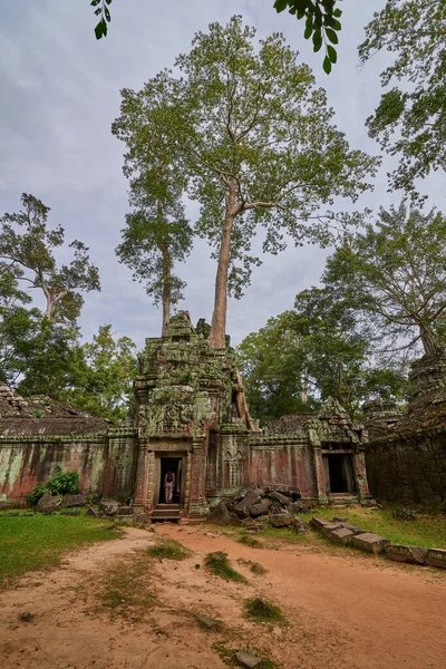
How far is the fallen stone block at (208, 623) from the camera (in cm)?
377.3
